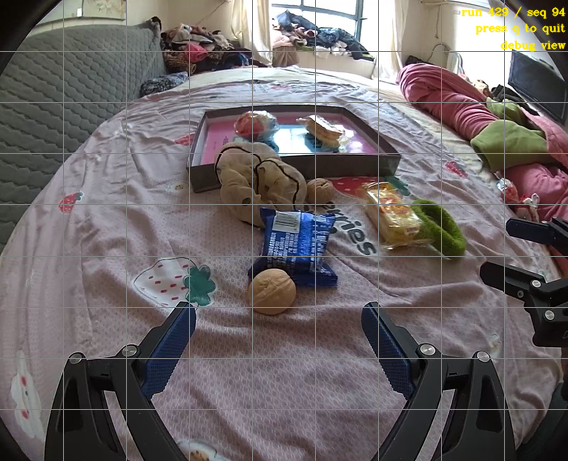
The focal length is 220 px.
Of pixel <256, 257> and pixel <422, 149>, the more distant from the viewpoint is pixel <422, 149>.
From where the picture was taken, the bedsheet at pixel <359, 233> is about 20.6 cm away.
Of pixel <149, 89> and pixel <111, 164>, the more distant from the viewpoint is pixel <149, 89>.
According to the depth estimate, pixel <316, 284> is 16.9 cm from the camera.
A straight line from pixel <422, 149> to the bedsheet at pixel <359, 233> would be 34.7 cm long.
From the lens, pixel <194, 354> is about 13.0 cm away.
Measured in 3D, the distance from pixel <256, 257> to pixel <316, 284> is 5.7 cm.
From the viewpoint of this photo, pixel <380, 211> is 19.7 cm away.
